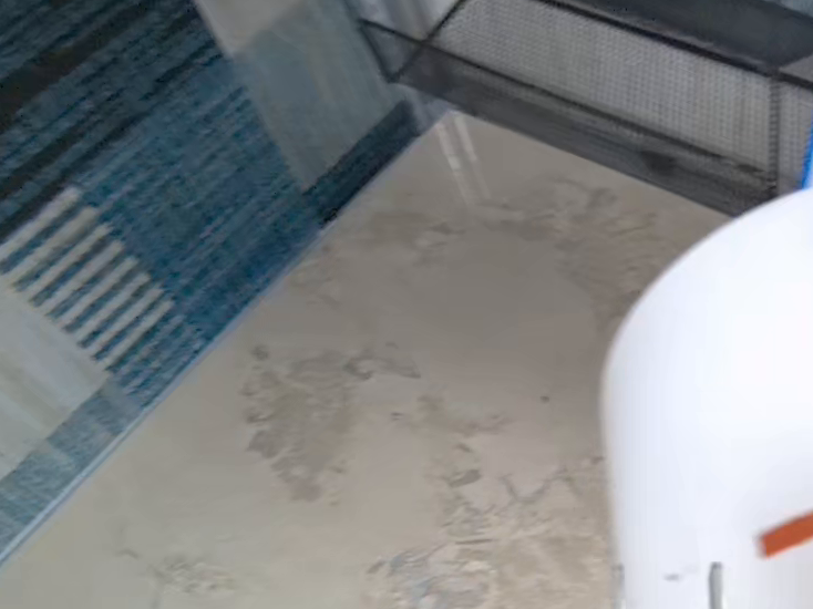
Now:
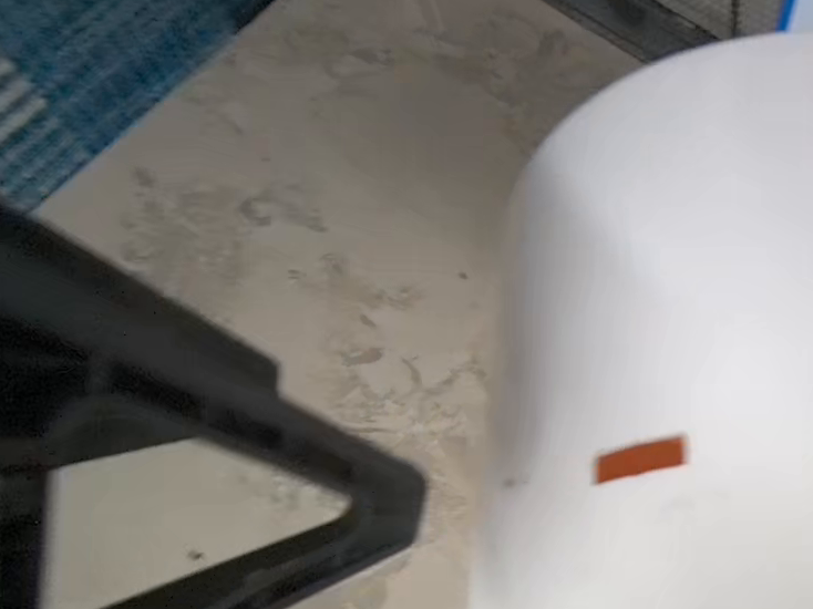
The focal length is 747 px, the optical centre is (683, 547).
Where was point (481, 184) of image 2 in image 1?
[551, 320]
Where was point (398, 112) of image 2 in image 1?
[473, 271]
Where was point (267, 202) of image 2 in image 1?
[367, 359]
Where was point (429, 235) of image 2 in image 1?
[511, 368]
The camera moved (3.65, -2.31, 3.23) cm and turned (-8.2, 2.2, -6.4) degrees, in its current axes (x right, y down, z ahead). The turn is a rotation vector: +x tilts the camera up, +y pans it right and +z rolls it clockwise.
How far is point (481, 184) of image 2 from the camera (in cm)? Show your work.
Match in image 1: (551, 320)
Lens distortion: small, but non-square pixels can throw off triangulation
Estimated depth: about 48.7 cm
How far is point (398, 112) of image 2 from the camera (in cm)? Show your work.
Match in image 1: (473, 271)
Lens distortion: small, but non-square pixels can throw off triangulation
Estimated depth: about 50.4 cm
